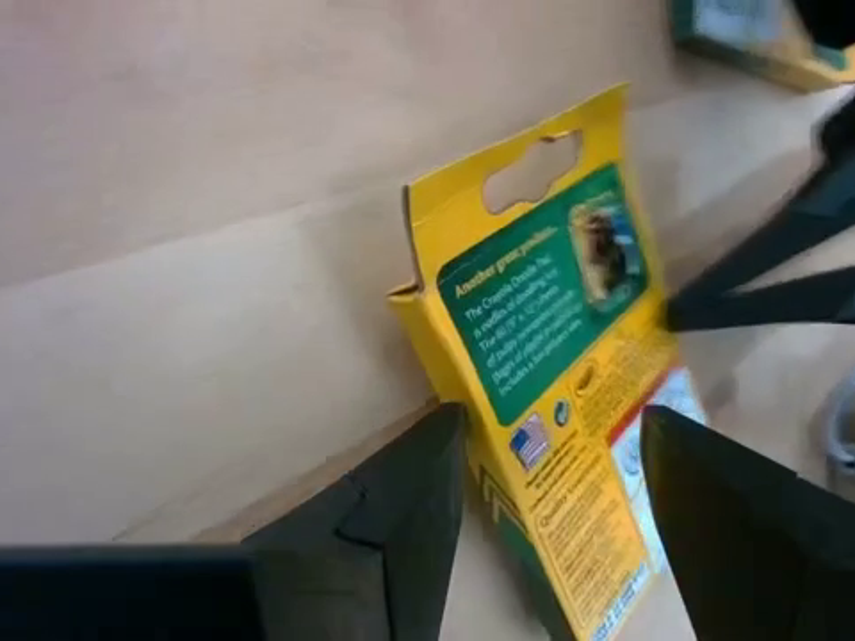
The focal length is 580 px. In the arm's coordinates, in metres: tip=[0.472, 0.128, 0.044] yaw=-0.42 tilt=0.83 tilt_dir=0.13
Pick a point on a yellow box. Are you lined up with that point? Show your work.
Yellow box: pixel (549, 339)
Spot straight below the gripper: (528, 423)
Error right in the image ~ 0.005 m
Error up in the image ~ 0.016 m
Image right, in the arm's axes = (cos(yaw), sin(yaw)) = (cos(-0.42), sin(-0.42)) = (0.913, -0.408)
Image up, in the arm's axes = (-sin(yaw), cos(yaw)) = (0.408, 0.913)
Move = error right * image right + error up * image up = 0.005 * (0.913, -0.408) + 0.016 * (0.408, 0.913) = (0.011, 0.013) m
Target = tip + move = (0.472, 0.128) + (0.011, 0.013) = (0.483, 0.141) m
Distance to move = sqrt(0.011**2 + 0.013**2) = 0.017 m
Lined up (within 0.02 m)? 0.017 < 0.02, so yes
